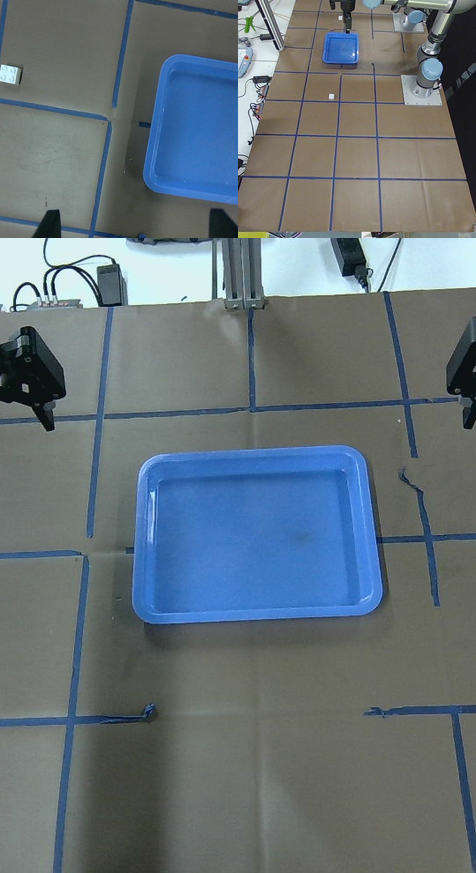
> Compute the distance along the gripper's forward axis from the finger tips to the blue tape lines @ column 47, row 108. Say it as you would aloud.
thirty-four centimetres
> Which direction and how far sideways to align the fingertips with the blue tape lines @ column 47, row 108? Say it as you would aloud.
left: fifteen centimetres
> Using the camera on the wrist, should the hand be nudged up or down to point right at the blue tape lines @ column 47, row 108?
up
